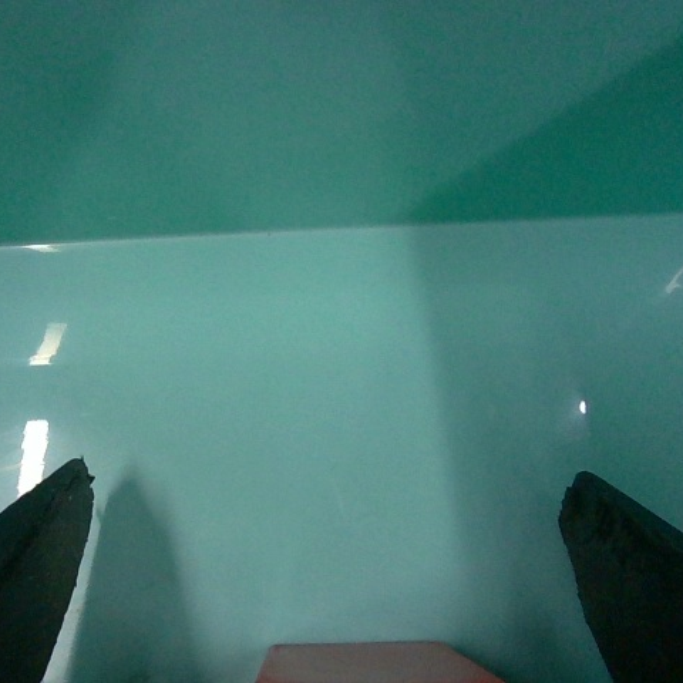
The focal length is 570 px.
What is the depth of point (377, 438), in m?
0.109
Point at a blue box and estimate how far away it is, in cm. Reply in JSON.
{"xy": [266, 128], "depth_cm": 9.8}
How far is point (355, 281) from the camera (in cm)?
12.1
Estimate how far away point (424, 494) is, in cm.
10.5
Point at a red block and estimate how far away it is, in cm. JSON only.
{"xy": [366, 660], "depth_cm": 9.2}
